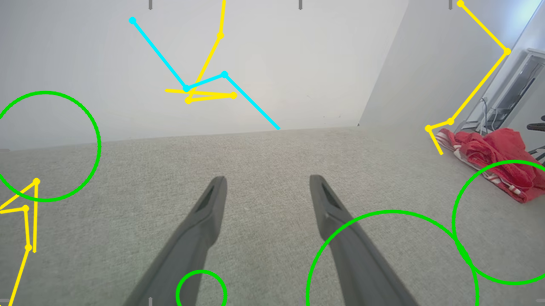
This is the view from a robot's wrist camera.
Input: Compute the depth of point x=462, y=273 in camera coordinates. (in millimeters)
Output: 169
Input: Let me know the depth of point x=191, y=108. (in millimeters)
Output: 444
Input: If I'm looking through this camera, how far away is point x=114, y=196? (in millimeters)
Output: 197
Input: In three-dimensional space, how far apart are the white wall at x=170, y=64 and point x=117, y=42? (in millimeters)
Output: 84
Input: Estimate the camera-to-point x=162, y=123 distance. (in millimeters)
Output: 433
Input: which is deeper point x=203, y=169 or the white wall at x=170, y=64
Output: white wall at x=170, y=64
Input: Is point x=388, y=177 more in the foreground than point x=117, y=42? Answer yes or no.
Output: yes
